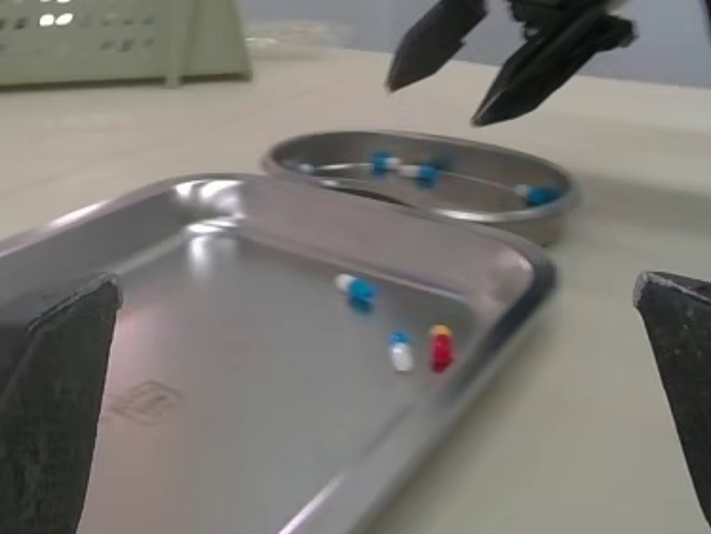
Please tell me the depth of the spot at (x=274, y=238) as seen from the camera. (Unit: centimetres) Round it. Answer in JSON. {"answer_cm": 37}
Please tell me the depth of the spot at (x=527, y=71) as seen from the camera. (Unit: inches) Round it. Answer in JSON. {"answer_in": 15}
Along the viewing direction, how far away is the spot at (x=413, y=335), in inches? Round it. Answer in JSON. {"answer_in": 11}
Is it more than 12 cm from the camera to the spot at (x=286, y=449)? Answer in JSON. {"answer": true}
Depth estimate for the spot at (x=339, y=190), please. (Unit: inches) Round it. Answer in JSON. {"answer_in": 14}
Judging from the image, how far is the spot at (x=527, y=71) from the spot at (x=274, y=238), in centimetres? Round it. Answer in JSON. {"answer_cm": 15}
